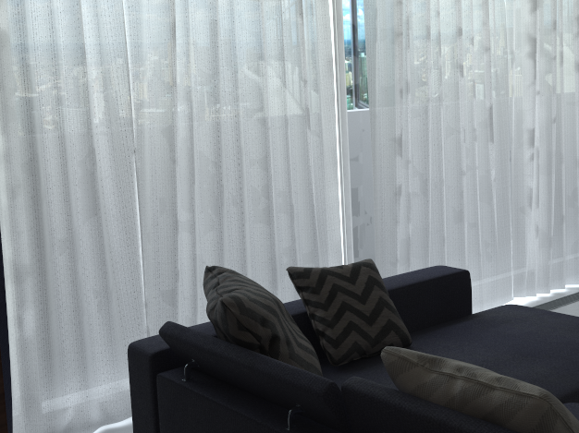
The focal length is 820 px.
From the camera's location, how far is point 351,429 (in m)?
2.11

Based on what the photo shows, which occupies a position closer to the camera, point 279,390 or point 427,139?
point 279,390

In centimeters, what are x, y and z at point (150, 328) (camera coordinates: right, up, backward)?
(-59, -47, -344)

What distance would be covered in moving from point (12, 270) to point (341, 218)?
5.67ft

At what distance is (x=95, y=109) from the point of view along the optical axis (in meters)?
3.21

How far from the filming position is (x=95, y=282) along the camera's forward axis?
3250 mm

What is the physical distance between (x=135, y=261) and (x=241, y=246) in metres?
0.53

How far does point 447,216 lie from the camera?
4.54 meters

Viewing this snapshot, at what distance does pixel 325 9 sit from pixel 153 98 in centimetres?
101

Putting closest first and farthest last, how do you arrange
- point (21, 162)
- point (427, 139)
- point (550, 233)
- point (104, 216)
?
1. point (21, 162)
2. point (104, 216)
3. point (427, 139)
4. point (550, 233)

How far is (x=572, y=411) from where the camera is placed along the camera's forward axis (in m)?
2.59

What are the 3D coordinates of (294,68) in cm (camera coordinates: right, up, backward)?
(2, 69, -379)

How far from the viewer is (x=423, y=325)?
3.52 meters

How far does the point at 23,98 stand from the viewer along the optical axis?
2.96 meters

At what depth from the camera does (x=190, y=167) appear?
3.47m

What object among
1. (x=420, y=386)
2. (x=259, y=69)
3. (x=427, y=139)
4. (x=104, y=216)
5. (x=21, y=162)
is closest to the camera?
(x=420, y=386)

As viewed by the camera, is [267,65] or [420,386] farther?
[267,65]

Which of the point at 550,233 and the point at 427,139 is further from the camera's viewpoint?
the point at 550,233

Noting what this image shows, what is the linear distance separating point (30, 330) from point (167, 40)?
1.28m

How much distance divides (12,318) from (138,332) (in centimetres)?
53

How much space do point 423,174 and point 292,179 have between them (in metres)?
0.81

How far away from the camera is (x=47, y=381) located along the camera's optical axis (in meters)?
3.15

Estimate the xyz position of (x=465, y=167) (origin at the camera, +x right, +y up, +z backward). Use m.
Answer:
(0.96, 0.27, -4.49)
